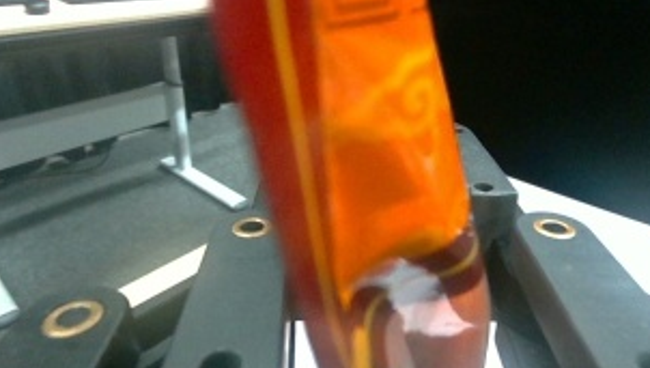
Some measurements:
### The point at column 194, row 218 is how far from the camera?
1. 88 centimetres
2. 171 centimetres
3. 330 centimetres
2. 171 centimetres

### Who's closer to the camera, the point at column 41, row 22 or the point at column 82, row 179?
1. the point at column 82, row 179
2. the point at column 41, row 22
2. the point at column 41, row 22

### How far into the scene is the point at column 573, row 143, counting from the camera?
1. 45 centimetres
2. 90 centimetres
2. 90 centimetres

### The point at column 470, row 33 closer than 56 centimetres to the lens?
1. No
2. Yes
1. No

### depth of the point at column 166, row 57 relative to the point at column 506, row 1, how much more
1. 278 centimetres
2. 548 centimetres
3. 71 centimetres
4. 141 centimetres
3. 71 centimetres

